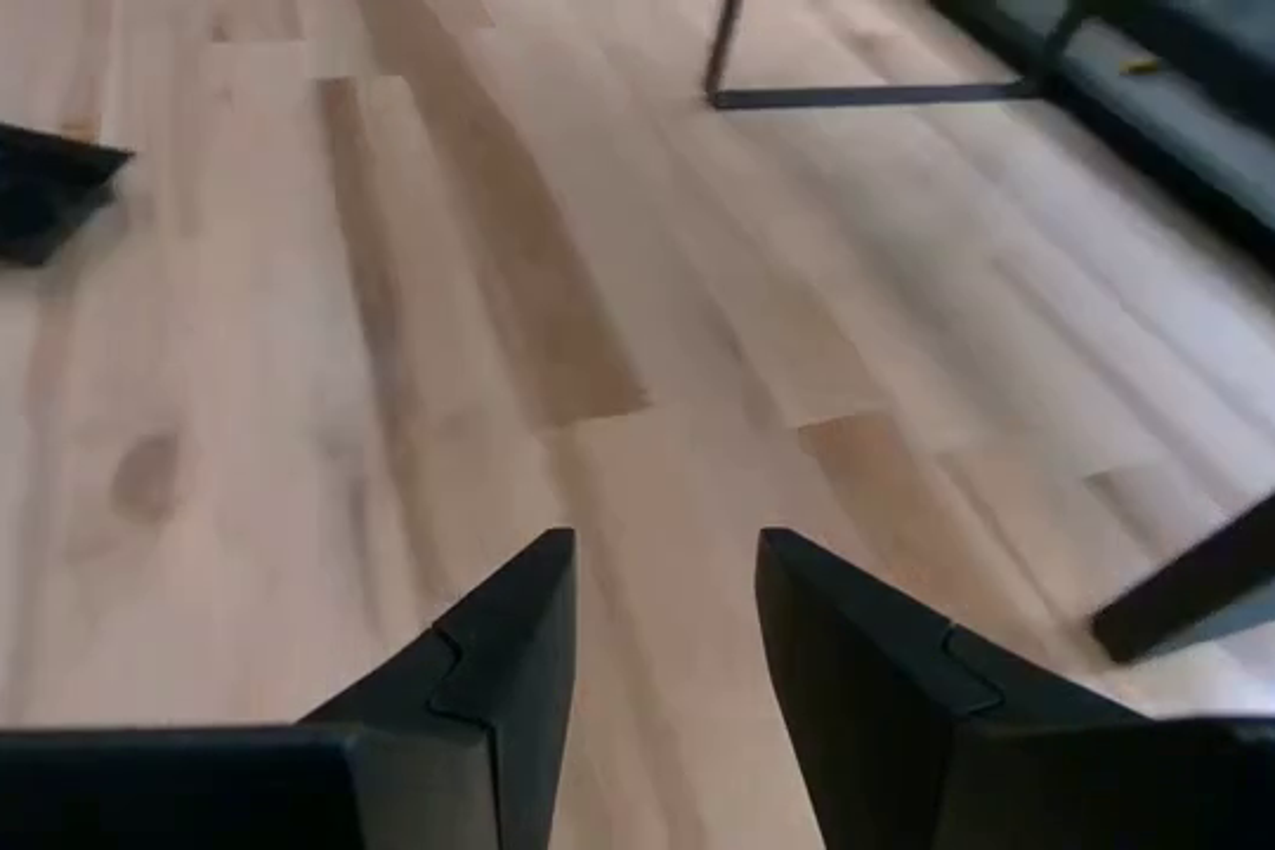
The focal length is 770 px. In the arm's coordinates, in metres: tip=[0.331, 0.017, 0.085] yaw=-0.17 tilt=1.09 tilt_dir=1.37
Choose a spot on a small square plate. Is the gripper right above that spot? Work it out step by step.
Small square plate: at (5, 187)
Going straight down, the gripper lands at: (630, 781)
Gap right in the picture ≈ -0.227 m
Gap up in the picture ≈ 0.188 m
Picture right, in the arm's axes = (cos(yaw), sin(yaw)) = (cos(-0.17), sin(-0.17)) = (0.986, -0.169)
Picture up, in the arm's axes = (-sin(yaw), cos(yaw)) = (0.169, 0.986)
Move = gap right · picture right + gap up · picture up = -0.227 · (0.986, -0.169) + 0.188 · (0.169, 0.986) = (-0.192, 0.224) m
New position = tip + move = (0.331, 0.017) + (-0.192, 0.224) = (0.139, 0.241) m
Length of the move = √((-0.192)² + 0.224²) = 0.295 m
Lined up (within 0.02 m)? 0.295 ≥ 0.02, so no
